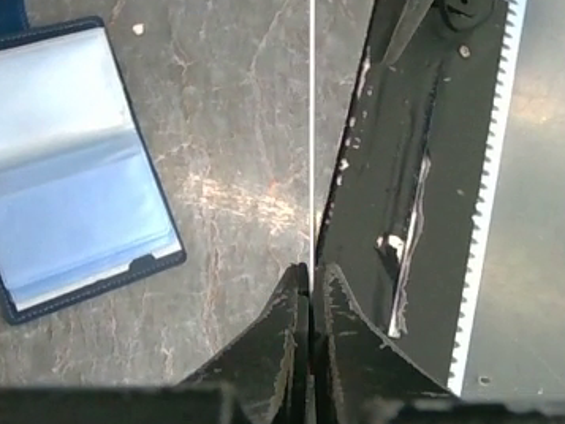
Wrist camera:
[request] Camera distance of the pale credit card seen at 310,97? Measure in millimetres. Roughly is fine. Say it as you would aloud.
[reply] Four hundred twenty-seven millimetres
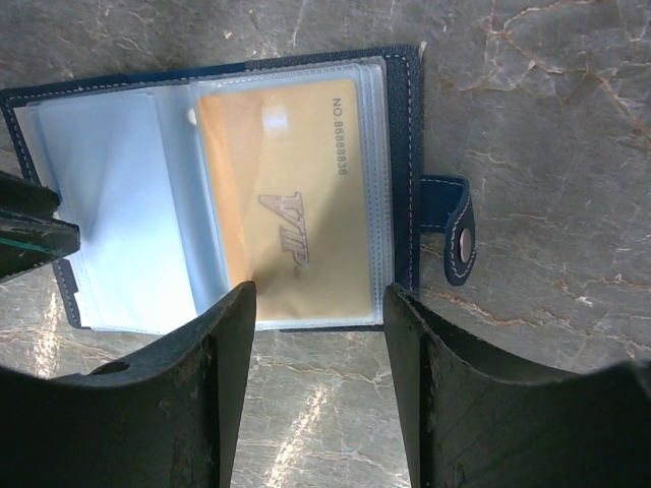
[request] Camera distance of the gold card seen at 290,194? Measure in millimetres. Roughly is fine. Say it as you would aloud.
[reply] One hundred forty-three millimetres
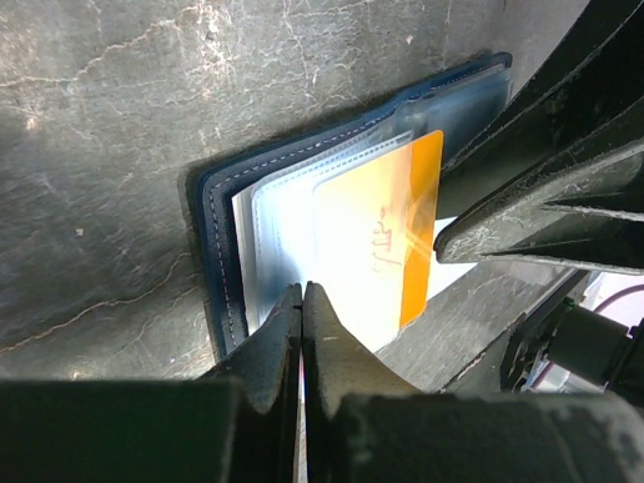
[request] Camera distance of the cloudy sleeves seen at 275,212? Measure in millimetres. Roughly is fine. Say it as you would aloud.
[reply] One hundred thirty-three millimetres
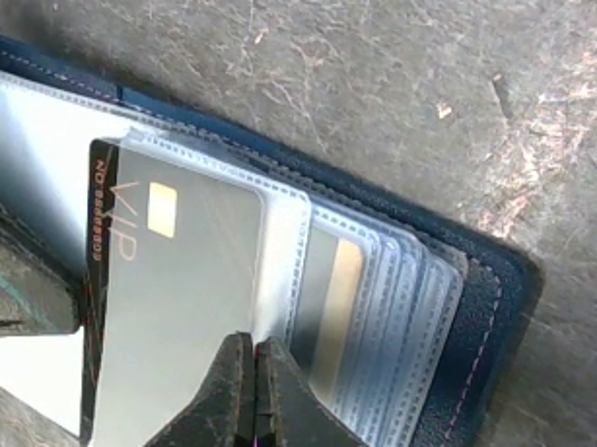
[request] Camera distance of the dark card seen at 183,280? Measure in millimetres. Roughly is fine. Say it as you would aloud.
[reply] One hundred sixty-four millimetres
